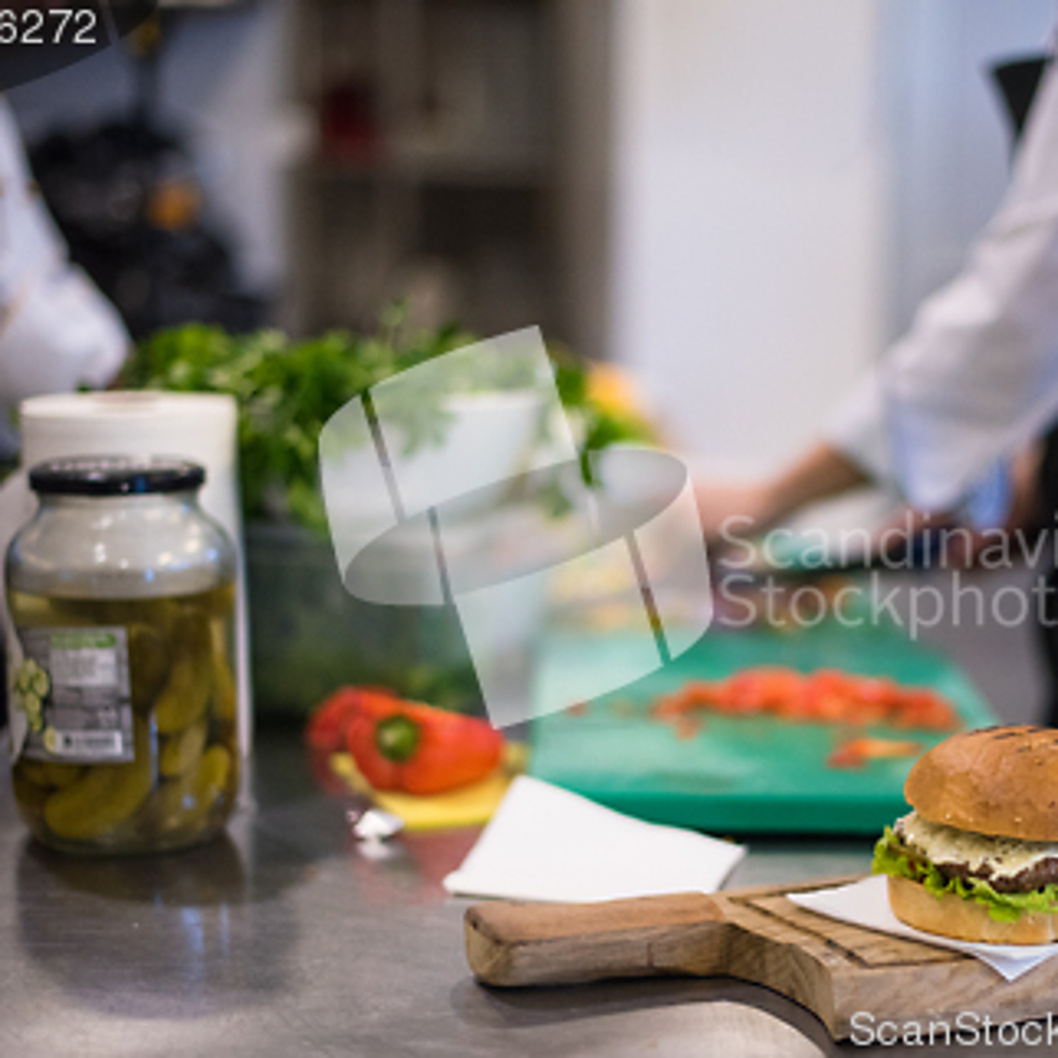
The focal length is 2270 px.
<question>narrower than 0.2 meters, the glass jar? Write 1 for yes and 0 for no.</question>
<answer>1</answer>
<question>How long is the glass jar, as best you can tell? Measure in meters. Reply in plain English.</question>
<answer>That's around 0.201 meters.</answer>
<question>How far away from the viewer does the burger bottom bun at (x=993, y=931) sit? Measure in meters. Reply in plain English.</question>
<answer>I'd estimate 1.003 meters.</answer>
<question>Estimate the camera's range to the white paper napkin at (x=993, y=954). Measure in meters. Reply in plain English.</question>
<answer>Its depth is about 0.993 meters.</answer>
